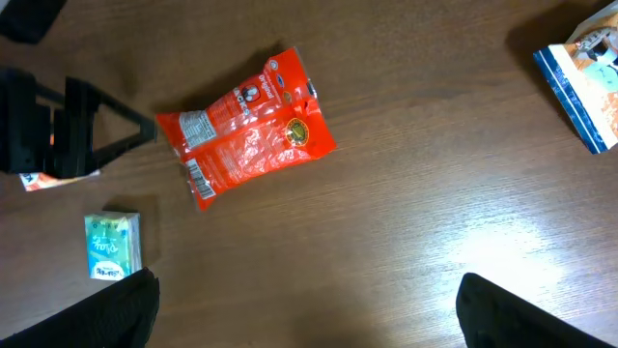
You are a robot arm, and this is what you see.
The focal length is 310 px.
fingertip-to-orange pack distance (centimeters): 23.6
